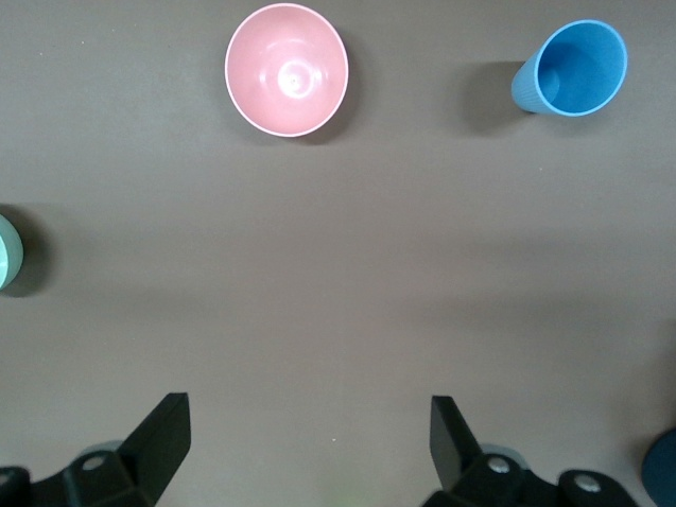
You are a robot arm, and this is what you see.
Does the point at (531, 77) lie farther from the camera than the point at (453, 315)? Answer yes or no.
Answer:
no
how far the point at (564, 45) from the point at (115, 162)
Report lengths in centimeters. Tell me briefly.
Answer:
Approximately 54.4 centimeters.
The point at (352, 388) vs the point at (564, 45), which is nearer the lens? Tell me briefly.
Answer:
I'd say the point at (564, 45).
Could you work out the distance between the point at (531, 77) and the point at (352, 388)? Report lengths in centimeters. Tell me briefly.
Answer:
Around 44.7 centimeters.
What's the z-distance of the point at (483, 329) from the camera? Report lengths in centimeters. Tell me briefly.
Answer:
About 55.5 centimeters.
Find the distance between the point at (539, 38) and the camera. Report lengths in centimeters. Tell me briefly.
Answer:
Approximately 46.6 centimeters.
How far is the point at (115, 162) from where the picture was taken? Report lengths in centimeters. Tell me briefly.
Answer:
Looks like 53.5 centimeters.
